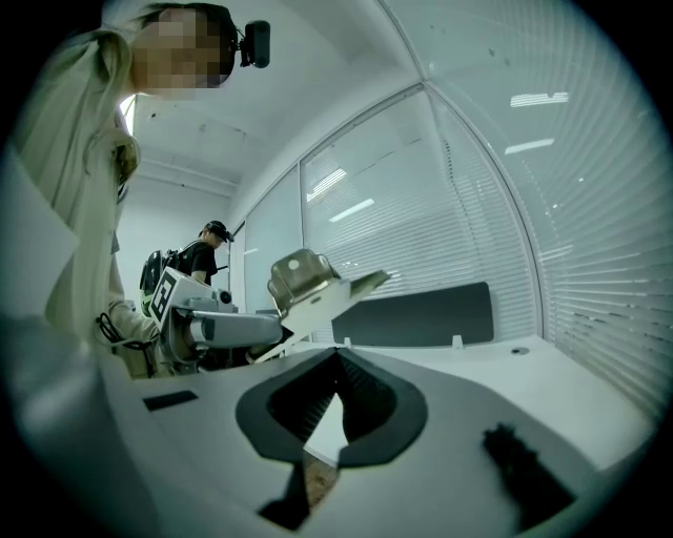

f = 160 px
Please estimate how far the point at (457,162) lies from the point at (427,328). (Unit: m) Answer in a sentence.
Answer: The direct distance between the point at (457,162) and the point at (427,328) works out to 0.85 meters.
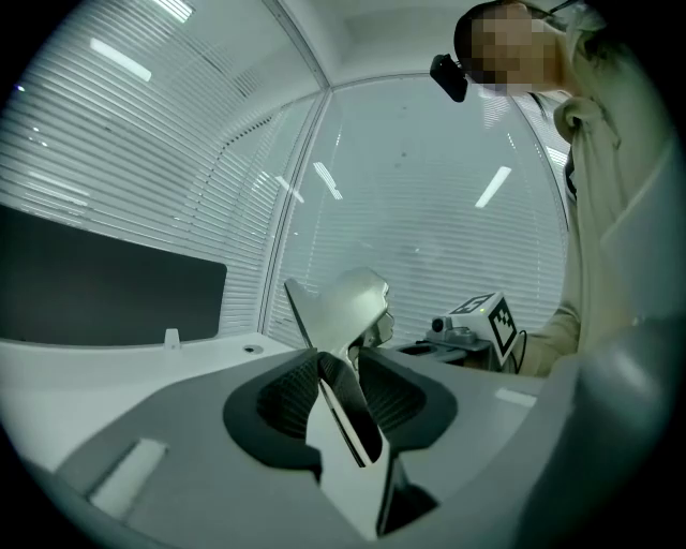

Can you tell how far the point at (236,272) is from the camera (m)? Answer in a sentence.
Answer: From where the picture was taken, the point at (236,272) is about 0.55 meters away.
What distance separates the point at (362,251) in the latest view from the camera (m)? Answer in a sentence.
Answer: The photo places the point at (362,251) in the latest view at a depth of 0.57 meters.
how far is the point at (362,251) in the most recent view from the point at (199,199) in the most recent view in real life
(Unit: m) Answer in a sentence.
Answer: The point at (362,251) in the most recent view lies at a distance from the point at (199,199) in the most recent view of about 0.57 meters.
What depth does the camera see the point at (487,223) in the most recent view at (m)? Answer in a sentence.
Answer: The camera sees the point at (487,223) in the most recent view at a depth of 0.42 meters.
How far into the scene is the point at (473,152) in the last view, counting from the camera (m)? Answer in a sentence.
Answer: The estimated depth of the point at (473,152) in the last view from the camera is 0.45 meters.
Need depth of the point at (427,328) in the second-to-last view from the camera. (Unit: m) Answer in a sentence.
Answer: The estimated depth of the point at (427,328) in the second-to-last view from the camera is 0.61 meters.
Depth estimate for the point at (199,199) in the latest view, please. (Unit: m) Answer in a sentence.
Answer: The photo places the point at (199,199) in the latest view at a depth of 0.38 meters.
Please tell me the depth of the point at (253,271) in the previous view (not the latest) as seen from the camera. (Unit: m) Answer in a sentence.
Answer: Relative to the camera, the point at (253,271) in the previous view (not the latest) sits at a depth of 1.70 meters.
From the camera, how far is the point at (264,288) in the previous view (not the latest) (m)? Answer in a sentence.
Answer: The estimated depth of the point at (264,288) in the previous view (not the latest) from the camera is 1.51 meters.
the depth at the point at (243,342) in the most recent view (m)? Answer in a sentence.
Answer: The depth of the point at (243,342) in the most recent view is 0.50 meters.
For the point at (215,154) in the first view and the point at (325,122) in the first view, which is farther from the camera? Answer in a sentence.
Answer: From the camera's viewpoint, the farther of the point at (215,154) in the first view and the point at (325,122) in the first view is the point at (215,154) in the first view.
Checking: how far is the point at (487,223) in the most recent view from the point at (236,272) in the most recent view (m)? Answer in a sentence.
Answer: The 3D distance between the point at (487,223) in the most recent view and the point at (236,272) in the most recent view comes to 0.91 meters.
